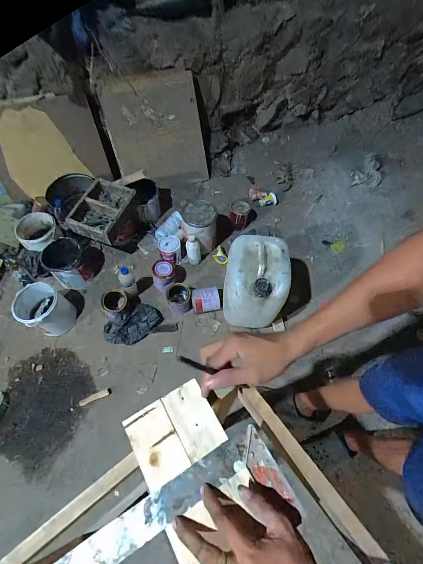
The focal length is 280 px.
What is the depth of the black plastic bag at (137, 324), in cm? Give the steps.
Endpoints: (106, 340), (159, 310)
Physical size ≈ 28.6 cm
Size in the image = sqrt((159 - 106)^2 + (340 - 310)^2) = 61 px
Depth = focal length * physical size / size in the image = 280 * 28.6 / 61 = 131.3 cm
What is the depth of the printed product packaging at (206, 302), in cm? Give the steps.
Endpoints: (191, 302), (220, 298)
Physical size ≈ 13.7 cm
Size in the image = sqrt((220 - 191)^2 + (302 - 298)^2) = 29 px
Depth = focal length * physical size / size in the image = 280 * 13.7 / 29 = 132.3 cm
